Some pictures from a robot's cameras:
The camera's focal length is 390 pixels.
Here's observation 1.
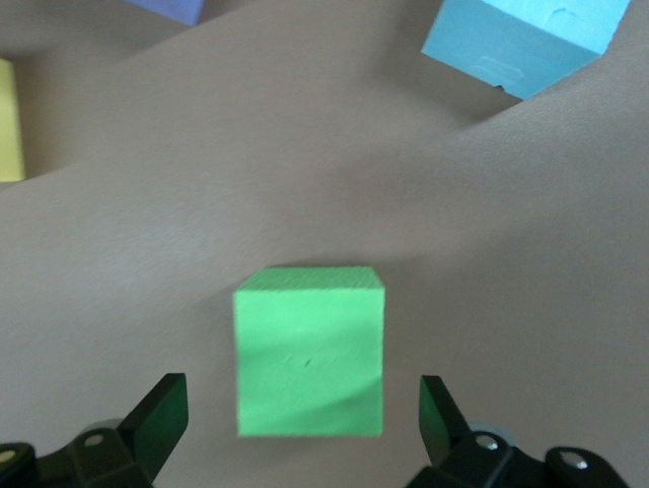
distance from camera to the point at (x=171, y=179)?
21.3 centimetres.
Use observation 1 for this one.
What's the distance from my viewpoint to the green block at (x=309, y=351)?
The green block at (x=309, y=351) sits about 16.0 centimetres away.
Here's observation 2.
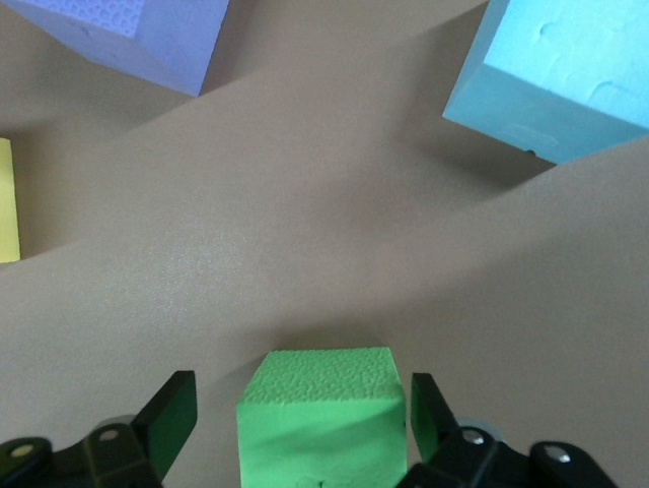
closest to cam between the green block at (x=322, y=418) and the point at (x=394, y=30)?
The green block at (x=322, y=418), by the look of it.
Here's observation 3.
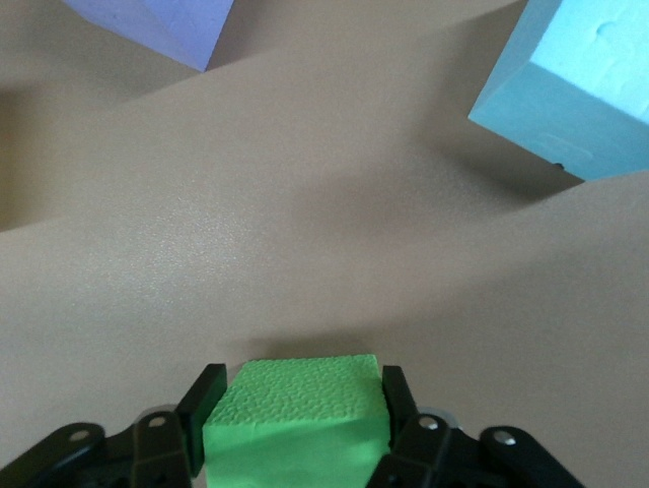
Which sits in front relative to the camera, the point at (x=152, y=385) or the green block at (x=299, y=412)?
Looks like the green block at (x=299, y=412).
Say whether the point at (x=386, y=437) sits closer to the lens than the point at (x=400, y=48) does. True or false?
True.
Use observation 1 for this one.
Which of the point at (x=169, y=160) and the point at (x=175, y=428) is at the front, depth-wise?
The closer one is the point at (x=175, y=428).
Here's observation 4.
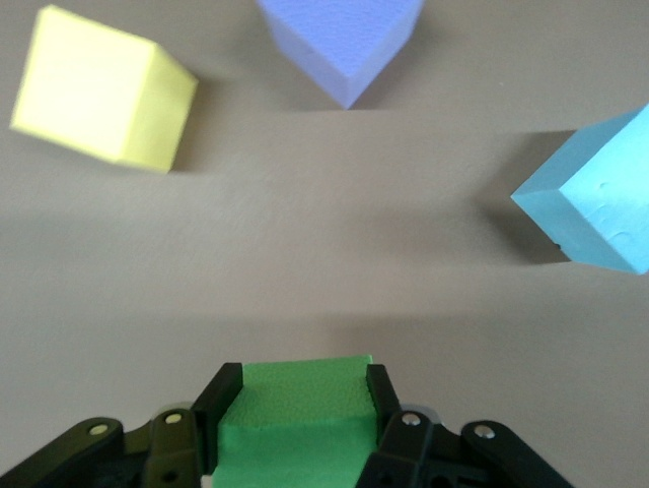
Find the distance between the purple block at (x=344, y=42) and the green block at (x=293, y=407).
The distance is about 16.8 centimetres.
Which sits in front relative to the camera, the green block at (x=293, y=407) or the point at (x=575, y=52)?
The green block at (x=293, y=407) is closest.
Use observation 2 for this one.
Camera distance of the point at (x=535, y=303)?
The depth is 19.0 centimetres.
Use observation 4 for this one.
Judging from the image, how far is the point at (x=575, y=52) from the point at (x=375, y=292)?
Roughly 19.8 centimetres.
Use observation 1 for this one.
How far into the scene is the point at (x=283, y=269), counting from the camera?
The camera is 21.3 centimetres from the point at (x=283, y=269).
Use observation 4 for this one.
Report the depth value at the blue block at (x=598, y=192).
I'd estimate 19.5 centimetres.
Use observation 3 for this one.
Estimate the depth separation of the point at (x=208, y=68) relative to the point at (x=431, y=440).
Looks like 7.2 centimetres.
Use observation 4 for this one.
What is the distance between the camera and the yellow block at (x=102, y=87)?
Maybe 20.1 centimetres.
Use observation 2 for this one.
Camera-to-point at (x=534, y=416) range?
19.2 centimetres.
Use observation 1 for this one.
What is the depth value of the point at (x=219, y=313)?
Roughly 22.0 centimetres from the viewpoint.
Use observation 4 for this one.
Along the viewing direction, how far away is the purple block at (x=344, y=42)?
Around 19.3 centimetres.
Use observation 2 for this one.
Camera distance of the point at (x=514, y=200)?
Approximately 18.8 centimetres.
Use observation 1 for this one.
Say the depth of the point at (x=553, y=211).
Approximately 21.2 centimetres.
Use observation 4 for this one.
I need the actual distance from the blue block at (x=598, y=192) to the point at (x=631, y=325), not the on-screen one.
Approximately 12.2 centimetres.
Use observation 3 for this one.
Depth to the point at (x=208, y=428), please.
About 12.3 centimetres from the camera.
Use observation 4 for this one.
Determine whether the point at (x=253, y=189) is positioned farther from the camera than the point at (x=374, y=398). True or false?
True.
